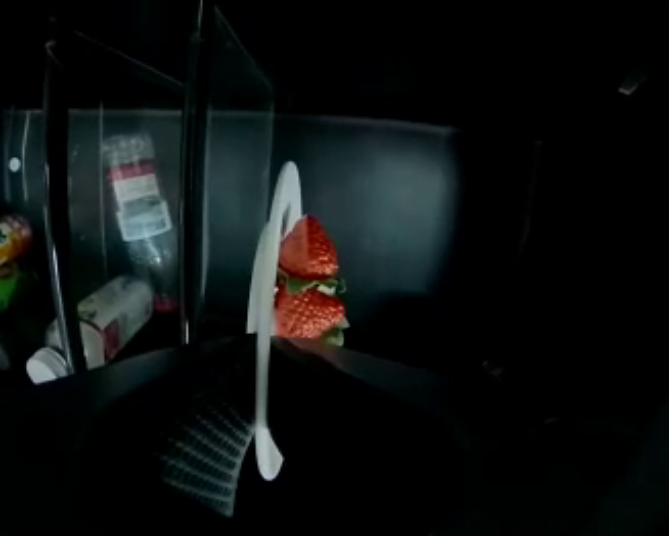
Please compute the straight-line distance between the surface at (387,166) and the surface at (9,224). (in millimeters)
490
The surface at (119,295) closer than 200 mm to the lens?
No
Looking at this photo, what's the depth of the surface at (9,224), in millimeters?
257
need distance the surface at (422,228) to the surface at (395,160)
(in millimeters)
87
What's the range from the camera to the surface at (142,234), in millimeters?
306
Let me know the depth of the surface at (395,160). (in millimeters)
346
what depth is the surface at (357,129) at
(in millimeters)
330
